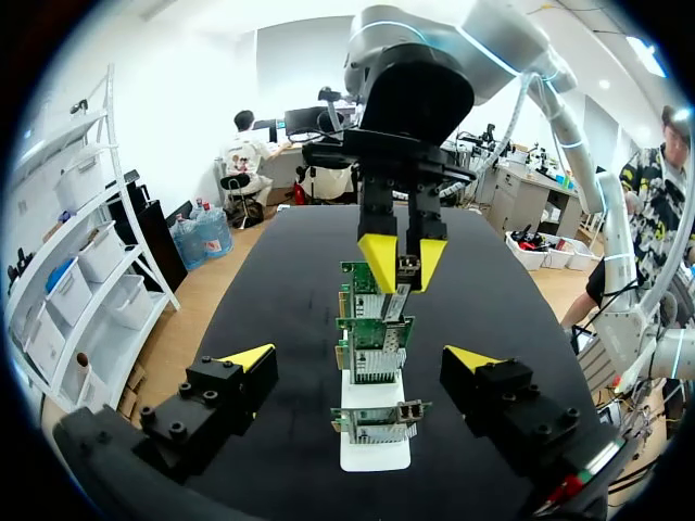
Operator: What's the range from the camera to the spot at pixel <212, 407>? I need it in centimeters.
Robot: About 5.4 cm
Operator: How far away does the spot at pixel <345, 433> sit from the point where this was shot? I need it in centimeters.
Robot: About 21.7 cm
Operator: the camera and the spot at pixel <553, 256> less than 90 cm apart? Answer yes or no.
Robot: No
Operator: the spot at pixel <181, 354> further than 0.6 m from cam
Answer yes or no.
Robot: Yes
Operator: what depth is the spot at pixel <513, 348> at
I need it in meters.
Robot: About 0.301 m
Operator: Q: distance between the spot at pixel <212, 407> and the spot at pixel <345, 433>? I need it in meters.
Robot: About 0.226 m
